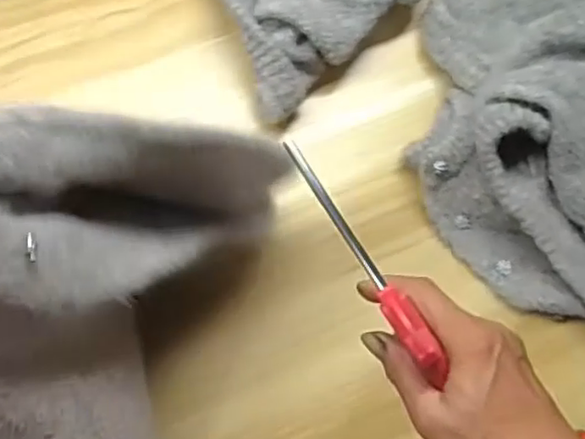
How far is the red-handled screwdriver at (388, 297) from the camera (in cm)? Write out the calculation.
Edges: (284, 141), (446, 382)
Real size across the view ≈ 16.7 cm
Size in the image = √((446 − 284)² + (382 − 141)²) = 290 px
Focal length ≈ 630 px
Distance from the camera = focal length × real size / size in the image = 630 × 16.7 / 290 = 36.3 cm
